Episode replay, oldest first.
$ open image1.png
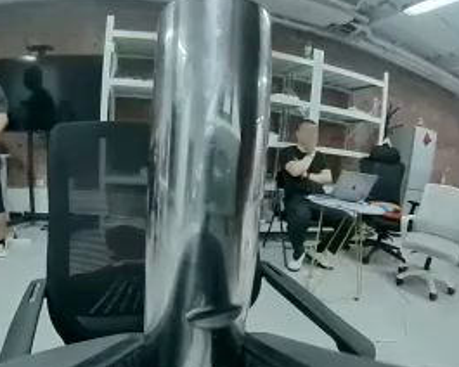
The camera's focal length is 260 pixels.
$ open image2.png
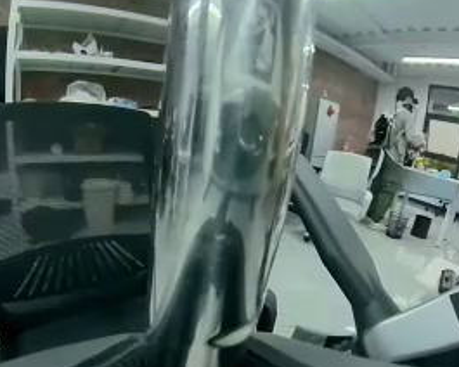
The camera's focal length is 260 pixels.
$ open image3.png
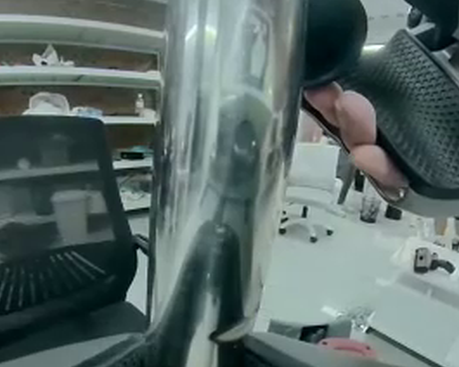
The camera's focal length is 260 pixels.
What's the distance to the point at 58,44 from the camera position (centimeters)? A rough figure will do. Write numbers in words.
Two hundred twenty-six centimetres.
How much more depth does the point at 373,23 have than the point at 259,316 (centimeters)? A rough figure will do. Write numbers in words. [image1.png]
One hundred fifty-six centimetres.
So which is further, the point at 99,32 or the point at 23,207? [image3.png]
The point at 99,32.
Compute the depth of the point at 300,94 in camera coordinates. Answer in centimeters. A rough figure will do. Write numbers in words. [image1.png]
Three hundred twenty-nine centimetres.
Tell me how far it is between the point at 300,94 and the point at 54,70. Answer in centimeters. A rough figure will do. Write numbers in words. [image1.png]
Two hundred eighty centimetres.
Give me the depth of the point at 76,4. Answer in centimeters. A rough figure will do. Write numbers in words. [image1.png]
Two hundred thirty-nine centimetres.
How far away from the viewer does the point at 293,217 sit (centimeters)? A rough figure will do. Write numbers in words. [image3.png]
Two hundred ninety-four centimetres.
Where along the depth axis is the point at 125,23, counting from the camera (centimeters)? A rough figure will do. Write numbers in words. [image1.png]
Two hundred sixty centimetres.
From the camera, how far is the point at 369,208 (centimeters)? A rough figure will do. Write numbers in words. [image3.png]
Three hundred sixty-two centimetres.
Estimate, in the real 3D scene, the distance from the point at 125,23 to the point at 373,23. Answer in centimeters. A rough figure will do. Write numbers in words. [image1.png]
Three hundred seven centimetres.
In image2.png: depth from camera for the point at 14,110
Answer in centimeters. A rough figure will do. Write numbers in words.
Forty-six centimetres.
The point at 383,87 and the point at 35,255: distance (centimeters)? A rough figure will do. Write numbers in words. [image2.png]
Seven hundred fifty-five centimetres.
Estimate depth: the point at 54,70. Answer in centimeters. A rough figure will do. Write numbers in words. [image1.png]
Two hundred six centimetres.
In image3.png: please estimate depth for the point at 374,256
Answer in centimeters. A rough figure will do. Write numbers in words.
Two hundred thirty-one centimetres.
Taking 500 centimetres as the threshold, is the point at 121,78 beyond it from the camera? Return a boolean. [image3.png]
False
